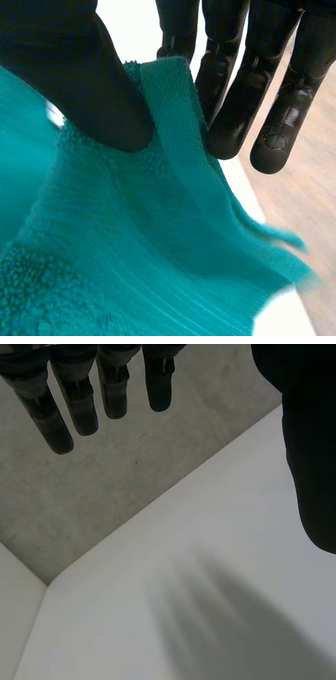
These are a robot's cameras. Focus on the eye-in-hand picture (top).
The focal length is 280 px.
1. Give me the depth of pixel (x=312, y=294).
51.1cm
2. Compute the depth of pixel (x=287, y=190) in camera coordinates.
61.6cm
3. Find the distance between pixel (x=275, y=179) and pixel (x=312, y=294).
25.3cm
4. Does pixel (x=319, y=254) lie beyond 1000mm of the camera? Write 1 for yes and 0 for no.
0
